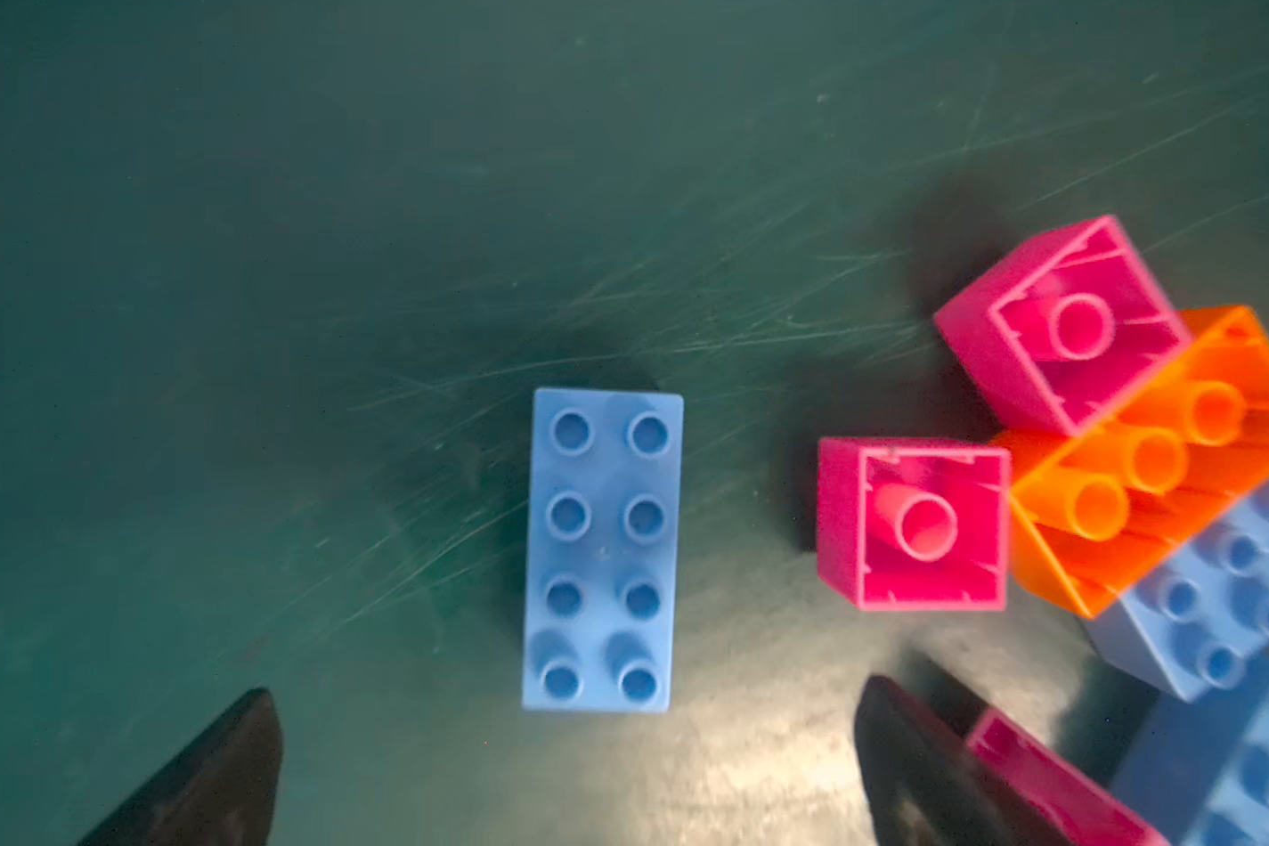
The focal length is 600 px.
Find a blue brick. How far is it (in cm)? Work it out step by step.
Pixel: (606, 439)
Edges: (528, 548), (676, 555)
Span in the image = √((676 − 528)² + (555 − 548)²) = 148 px
Physical span ≈ 3.1 cm
Depth = focal length × physical span ÷ span in the image = 600 × 3.1 ÷ 148 = 12.6 cm
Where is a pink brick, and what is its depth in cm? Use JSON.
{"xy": [1064, 328], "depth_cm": 13.2}
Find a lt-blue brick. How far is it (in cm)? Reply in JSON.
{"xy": [1248, 721], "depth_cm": 13.3}
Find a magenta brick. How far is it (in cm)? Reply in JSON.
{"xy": [1046, 781], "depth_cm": 13.0}
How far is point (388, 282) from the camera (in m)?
0.140
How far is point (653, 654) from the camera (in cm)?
12.5
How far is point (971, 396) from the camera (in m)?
0.147
